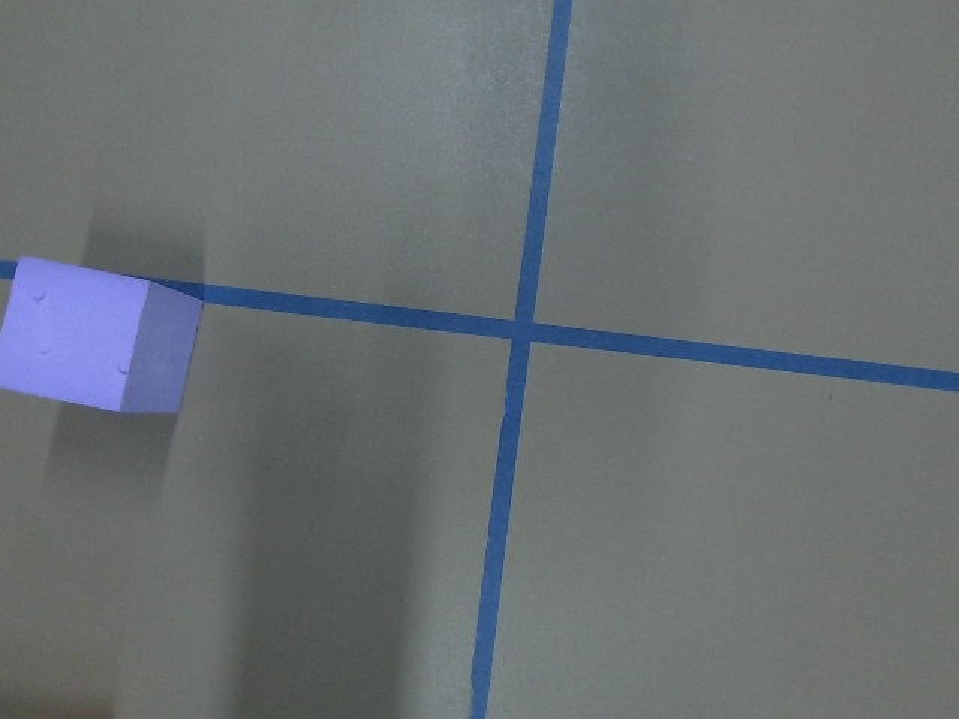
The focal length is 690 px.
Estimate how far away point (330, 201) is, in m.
0.373
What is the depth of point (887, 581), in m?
0.355
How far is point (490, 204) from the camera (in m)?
0.373
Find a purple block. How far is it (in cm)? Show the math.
Location: (98, 339)
Endpoints: (82, 404), (110, 273)
Apparent span = √((110 − 82)² + (404 − 273)²) = 134 px
Actual span ≈ 6.0 cm
Distance = focal length × actual span ÷ apparent span = 690 × 6.0 ÷ 134 = 30.9 cm
